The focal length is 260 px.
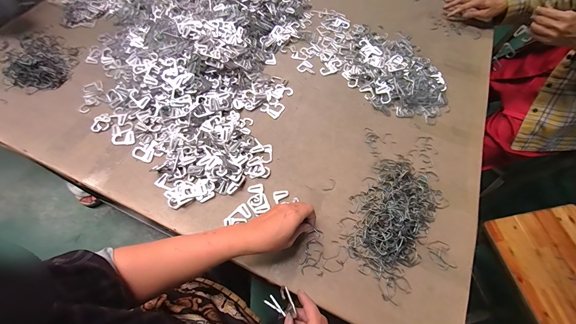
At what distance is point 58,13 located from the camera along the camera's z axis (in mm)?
717

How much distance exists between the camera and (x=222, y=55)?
0.606m

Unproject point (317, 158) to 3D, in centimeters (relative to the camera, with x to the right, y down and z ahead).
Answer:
(6.1, -0.7, 53.2)

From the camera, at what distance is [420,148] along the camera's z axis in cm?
57.0

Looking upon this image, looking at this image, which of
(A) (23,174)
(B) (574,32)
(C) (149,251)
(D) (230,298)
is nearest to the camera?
(C) (149,251)

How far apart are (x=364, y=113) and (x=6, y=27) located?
0.983 m

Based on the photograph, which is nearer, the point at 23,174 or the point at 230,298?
the point at 230,298

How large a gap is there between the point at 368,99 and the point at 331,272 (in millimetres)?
413

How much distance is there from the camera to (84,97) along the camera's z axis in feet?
1.920

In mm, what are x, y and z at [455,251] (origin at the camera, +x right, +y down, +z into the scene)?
(303, 162, 464)

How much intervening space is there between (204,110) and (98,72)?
1.009 ft

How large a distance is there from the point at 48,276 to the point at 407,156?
1.951 ft

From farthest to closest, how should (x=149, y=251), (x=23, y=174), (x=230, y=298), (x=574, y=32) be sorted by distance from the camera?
(x=23, y=174), (x=574, y=32), (x=230, y=298), (x=149, y=251)

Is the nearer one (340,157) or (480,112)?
(340,157)

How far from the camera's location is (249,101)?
0.602 meters

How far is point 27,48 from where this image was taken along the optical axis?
2.173ft

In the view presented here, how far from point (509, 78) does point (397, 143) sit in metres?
0.627

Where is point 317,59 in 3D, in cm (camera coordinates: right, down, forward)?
(8.0, -27.7, 69.5)

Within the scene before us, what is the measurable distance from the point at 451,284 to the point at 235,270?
0.471 m

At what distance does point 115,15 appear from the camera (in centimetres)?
73.5

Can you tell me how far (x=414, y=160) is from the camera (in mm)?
554

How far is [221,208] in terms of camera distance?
483 mm
